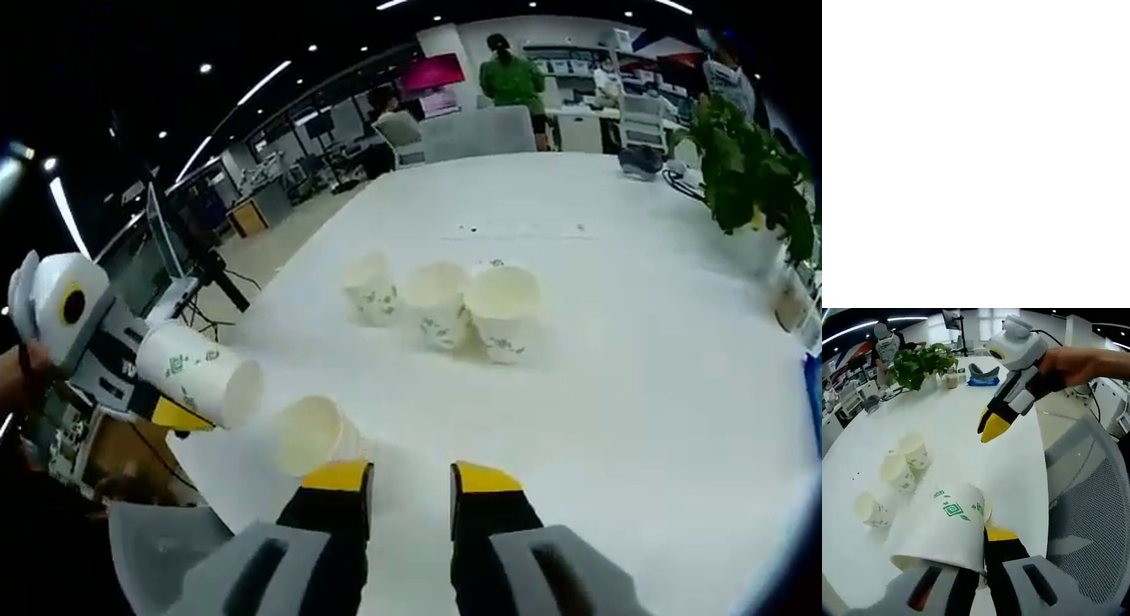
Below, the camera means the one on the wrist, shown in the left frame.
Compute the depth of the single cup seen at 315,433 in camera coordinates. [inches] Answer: ~8.1 in
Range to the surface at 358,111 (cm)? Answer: ~379.6 cm
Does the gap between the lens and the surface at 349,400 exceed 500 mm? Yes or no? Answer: No
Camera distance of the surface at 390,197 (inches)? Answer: ~32.3 in
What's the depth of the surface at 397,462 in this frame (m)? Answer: ~0.237 m
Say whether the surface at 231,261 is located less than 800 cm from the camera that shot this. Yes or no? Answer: Yes
